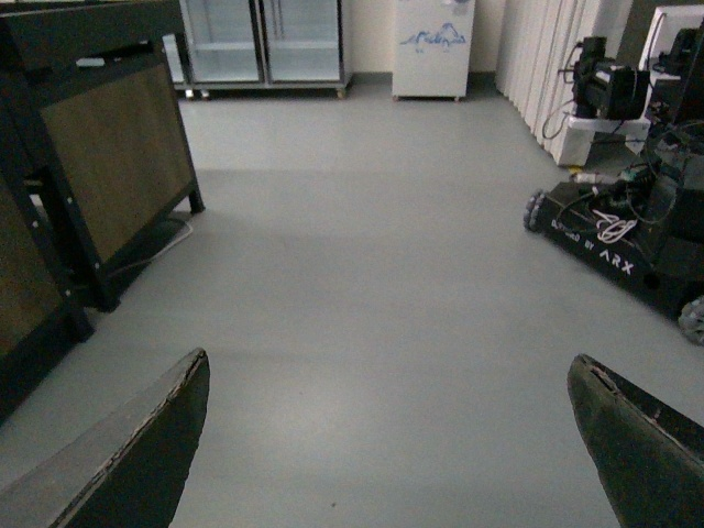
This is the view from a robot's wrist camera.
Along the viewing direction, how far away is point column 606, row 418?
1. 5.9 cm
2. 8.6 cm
2.
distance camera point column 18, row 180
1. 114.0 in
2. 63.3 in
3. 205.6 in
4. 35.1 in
4.
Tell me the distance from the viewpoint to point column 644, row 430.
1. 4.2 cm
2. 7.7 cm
2.
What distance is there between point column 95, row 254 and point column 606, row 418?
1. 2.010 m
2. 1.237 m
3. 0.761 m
2.
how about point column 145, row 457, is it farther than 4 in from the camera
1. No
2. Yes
1.
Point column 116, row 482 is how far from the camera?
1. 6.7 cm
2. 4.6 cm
1.
